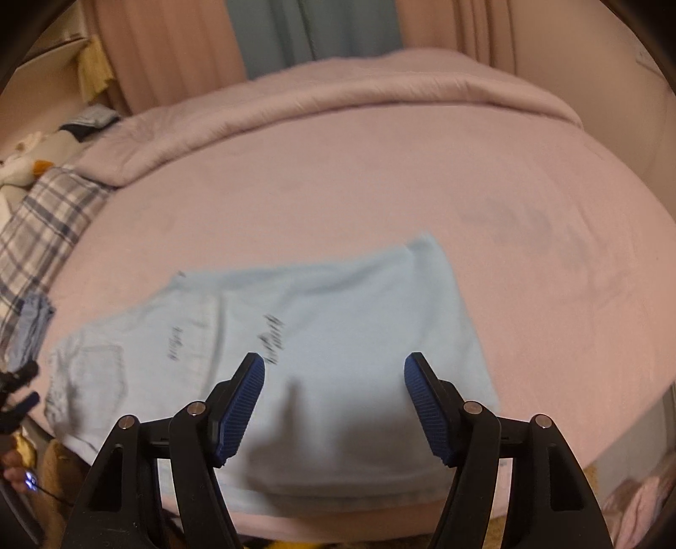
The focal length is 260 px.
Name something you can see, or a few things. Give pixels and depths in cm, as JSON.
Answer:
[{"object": "rolled pink duvet", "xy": [338, 97], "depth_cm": 48.0}]

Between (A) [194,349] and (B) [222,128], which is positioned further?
(B) [222,128]

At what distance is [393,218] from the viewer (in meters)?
0.24

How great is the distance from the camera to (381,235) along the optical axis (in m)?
0.23

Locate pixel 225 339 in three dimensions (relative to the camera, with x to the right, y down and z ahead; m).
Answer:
(-0.087, 0.039, 0.191)

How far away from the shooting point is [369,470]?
0.384ft

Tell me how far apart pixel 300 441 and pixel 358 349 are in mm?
69

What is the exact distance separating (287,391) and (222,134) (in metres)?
0.68

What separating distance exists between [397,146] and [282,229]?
0.23 meters

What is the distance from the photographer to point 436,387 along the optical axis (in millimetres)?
86

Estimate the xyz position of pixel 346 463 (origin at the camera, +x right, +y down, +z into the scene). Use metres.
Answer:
(0.006, 0.098, 0.122)

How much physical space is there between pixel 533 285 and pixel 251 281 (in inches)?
9.36

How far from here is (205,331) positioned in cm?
19.8

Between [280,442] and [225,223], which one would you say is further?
[225,223]

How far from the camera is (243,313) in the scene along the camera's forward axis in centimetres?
20.1

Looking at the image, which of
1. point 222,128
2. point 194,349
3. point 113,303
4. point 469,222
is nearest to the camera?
point 194,349

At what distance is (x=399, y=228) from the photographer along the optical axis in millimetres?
230

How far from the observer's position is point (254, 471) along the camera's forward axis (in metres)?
0.13
